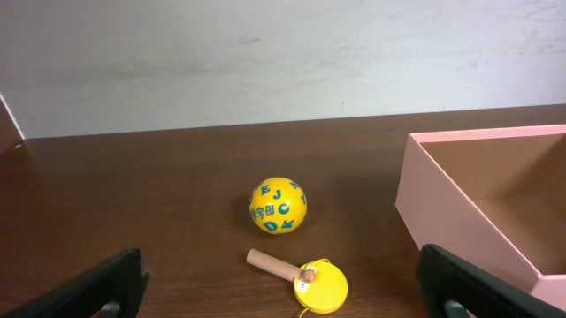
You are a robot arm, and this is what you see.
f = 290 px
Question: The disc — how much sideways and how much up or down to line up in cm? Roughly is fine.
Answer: 3 cm to the right / 15 cm down

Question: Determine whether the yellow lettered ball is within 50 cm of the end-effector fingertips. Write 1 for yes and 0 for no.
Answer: 1

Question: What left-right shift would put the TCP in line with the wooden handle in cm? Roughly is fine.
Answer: 2 cm to the left

